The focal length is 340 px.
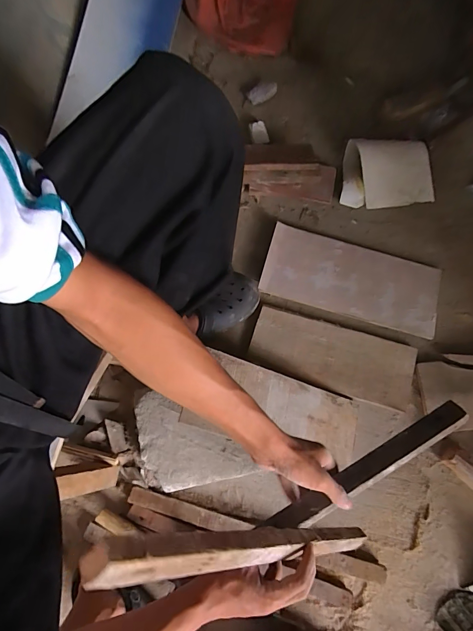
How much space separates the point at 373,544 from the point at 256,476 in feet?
0.85

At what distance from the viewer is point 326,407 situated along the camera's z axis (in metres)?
0.68

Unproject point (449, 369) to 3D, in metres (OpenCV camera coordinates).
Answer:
(0.457, 0.123, 0.723)

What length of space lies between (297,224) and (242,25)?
0.60 m

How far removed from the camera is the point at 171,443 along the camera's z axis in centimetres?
61.1

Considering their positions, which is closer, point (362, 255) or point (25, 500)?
point (25, 500)

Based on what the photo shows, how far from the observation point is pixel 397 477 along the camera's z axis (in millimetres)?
653

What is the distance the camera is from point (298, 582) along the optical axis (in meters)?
0.35

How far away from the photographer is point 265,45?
1023mm

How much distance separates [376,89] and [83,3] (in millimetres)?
783

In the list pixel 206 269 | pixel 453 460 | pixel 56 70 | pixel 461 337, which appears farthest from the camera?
pixel 56 70

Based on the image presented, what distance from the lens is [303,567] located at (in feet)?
1.20

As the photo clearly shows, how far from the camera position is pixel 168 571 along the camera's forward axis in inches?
9.92

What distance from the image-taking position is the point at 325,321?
0.77m

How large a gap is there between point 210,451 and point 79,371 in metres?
0.30

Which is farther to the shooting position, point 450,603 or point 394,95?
point 394,95

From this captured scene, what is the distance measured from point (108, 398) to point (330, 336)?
1.604ft

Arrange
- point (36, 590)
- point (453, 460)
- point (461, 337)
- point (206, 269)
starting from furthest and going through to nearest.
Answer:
point (461, 337) → point (453, 460) → point (206, 269) → point (36, 590)

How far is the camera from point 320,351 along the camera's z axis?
0.74 m

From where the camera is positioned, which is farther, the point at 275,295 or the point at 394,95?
the point at 394,95

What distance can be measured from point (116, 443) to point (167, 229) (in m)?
0.49

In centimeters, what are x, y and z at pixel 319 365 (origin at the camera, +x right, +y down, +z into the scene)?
(17.8, 11.5, 72.9)

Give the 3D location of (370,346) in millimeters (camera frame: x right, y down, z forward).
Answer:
(291, 75, 743)
